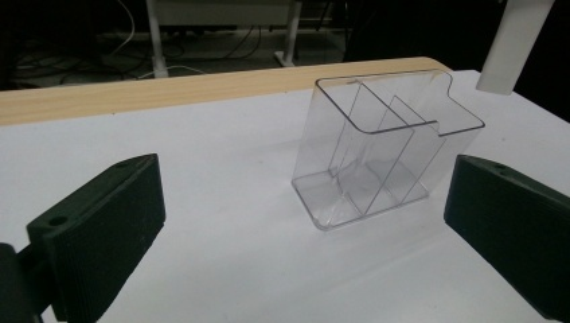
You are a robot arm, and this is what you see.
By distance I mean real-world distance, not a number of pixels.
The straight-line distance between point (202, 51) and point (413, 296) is 72.6 in.
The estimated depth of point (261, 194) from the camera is 10.0 in.
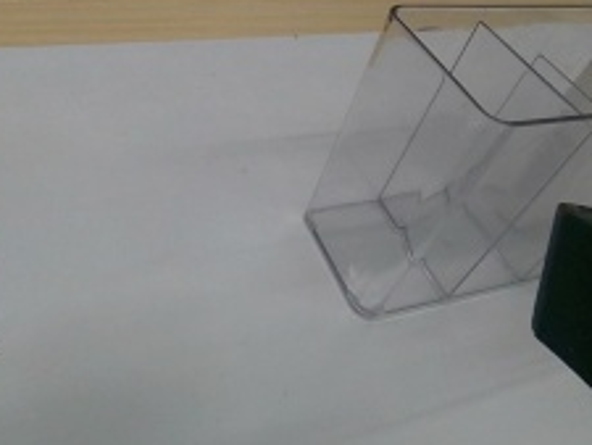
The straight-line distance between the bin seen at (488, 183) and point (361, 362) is 3.3 in.
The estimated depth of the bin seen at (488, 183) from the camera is 7.1 in.
